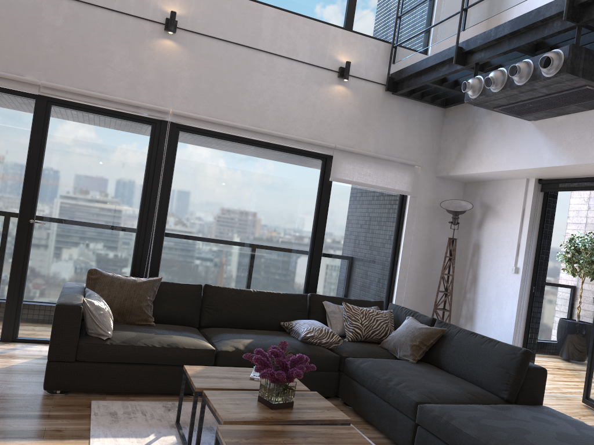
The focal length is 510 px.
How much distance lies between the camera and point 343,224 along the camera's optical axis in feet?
17.4

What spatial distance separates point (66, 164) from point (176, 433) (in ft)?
8.43

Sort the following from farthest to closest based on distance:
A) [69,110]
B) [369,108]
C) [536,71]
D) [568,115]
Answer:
[369,108], [69,110], [568,115], [536,71]

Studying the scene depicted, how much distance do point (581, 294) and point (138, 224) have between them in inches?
245

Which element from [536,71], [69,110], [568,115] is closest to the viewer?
[536,71]

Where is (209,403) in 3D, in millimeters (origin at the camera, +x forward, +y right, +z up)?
(2503, -428, -844)

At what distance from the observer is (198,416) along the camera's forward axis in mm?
3189

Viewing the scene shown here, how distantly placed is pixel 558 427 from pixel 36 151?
166 inches

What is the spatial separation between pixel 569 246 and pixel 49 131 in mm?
6888

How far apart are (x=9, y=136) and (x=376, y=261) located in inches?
142

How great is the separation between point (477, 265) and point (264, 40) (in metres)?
3.12

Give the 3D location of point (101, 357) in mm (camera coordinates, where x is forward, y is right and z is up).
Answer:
(3278, -1248, -809)

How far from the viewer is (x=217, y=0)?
4.67m

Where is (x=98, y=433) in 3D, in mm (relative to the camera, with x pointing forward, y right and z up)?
(2762, -1064, -1090)

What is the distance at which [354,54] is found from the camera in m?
5.18

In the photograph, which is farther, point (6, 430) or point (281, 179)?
point (281, 179)

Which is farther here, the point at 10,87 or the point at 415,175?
the point at 415,175

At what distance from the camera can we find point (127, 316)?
3.81 metres

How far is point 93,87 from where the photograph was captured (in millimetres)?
4322

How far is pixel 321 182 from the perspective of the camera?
5.19 metres

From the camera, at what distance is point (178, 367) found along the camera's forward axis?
3473mm

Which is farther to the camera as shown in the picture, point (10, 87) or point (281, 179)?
point (281, 179)

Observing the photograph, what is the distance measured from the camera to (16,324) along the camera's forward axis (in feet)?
14.0
